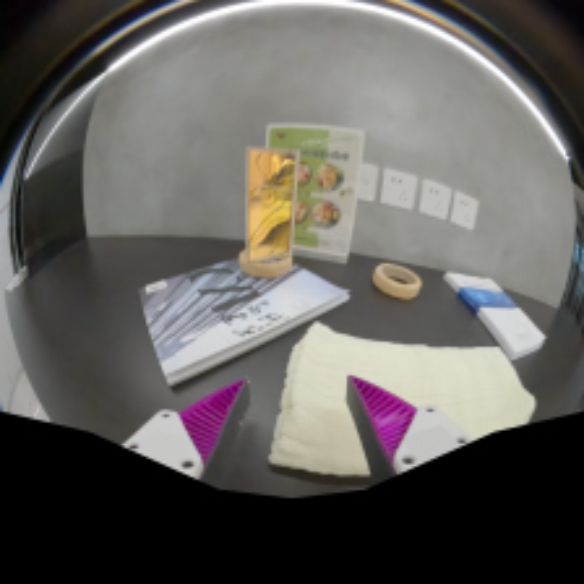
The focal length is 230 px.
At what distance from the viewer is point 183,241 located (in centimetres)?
58.9

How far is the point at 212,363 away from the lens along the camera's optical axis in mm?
236

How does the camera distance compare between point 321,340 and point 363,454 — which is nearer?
point 363,454

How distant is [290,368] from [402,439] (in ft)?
0.587

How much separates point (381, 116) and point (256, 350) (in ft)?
1.837

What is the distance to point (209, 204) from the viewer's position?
0.562m

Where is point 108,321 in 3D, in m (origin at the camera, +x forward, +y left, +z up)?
(0.273, 0.297, -0.049)

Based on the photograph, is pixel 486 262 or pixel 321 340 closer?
pixel 321 340

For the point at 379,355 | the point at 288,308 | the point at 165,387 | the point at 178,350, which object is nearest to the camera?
the point at 165,387

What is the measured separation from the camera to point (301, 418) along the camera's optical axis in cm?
18.2

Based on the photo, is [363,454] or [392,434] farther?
[363,454]

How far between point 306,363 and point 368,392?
0.123 metres

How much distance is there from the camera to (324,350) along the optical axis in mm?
271

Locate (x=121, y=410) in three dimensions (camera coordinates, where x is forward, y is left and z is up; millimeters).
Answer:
(161, 181, -127)

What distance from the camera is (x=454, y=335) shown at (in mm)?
310

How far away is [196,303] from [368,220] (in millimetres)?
430

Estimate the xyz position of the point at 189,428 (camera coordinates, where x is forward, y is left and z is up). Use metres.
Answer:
(0.086, 0.049, -0.066)

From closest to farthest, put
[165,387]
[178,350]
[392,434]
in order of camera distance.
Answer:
[392,434] < [165,387] < [178,350]

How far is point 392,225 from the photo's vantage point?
51.3 cm

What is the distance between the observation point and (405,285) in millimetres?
391

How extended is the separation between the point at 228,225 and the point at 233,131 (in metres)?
0.259

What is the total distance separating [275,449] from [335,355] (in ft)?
0.456

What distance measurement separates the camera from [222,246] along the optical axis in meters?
0.561
